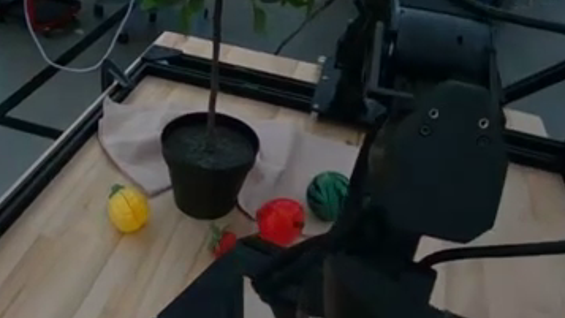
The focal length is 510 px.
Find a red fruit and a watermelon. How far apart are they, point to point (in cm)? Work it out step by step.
Red fruit: at (279, 214), depth ≈ 61.6 cm
Watermelon: at (328, 184), depth ≈ 65.2 cm
Offset across the image ≈ 7.5 cm
Depth offset = 65.2 - 61.6 = 3.6 cm
Total distance = √(offset across the image² + depth offset²) = √(7.5² + 3.6²) = 8.3 cm
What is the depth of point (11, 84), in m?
2.37
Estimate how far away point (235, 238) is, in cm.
61.2
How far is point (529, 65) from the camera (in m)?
3.00
